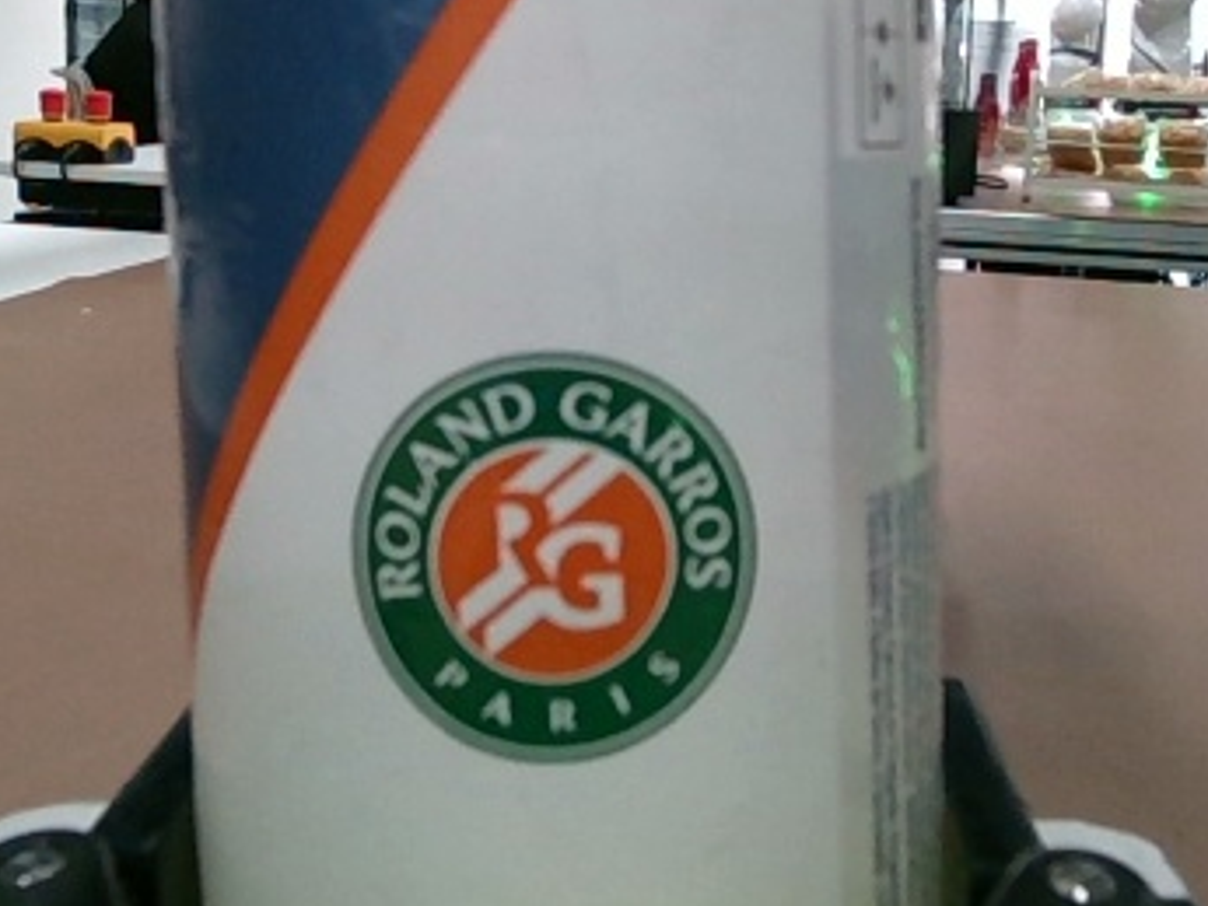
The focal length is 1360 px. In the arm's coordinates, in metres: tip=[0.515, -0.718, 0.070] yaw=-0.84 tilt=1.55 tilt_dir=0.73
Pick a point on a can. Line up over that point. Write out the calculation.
Can: at (544, 250)
Going straight down, the gripper lands: below the picture
Gap right in the picture ≈ -0.002 m
Gap up in the picture ≈ -0.063 m, ignoring height (the point only appears above the landing spot because of the viewpoint)
Picture right, in the arm's axes = (cos(yaw), sin(yaw)) = (cos(-0.84), sin(-0.84)) = (0.667, -0.745)
Picture up, in the arm's axes = (-sin(yaw), cos(yaw)) = (0.745, 0.667)
Move = gap right × picture right + gap up × picture up = -0.002 × (0.667, -0.745) + (-0.063) × (0.745, 0.667) = (-0.048, -0.041) m
New position = tip + move = (0.515, -0.718) + (-0.048, -0.041) = (0.467, -0.759) m
Distance to move = √((-0.048)² + (-0.041)²) = 0.063 m
Lined up before moving (within 0.02 m)? 0.063 ≥ 0.02, so no
